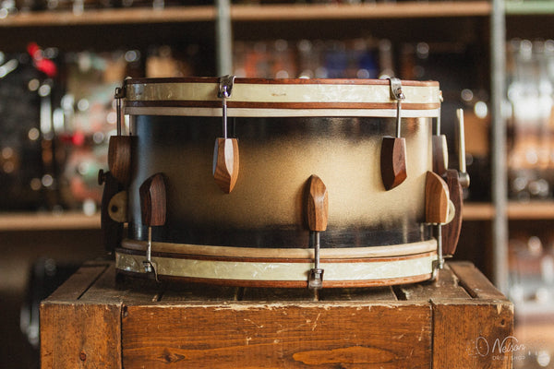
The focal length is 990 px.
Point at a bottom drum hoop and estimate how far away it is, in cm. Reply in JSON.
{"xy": [282, 265], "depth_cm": 115.4}
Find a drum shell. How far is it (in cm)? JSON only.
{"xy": [282, 179], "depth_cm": 115.8}
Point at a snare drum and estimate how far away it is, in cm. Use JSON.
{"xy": [278, 181], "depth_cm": 115.9}
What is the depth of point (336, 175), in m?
1.165
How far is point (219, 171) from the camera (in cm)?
113.3
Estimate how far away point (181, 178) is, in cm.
118.5
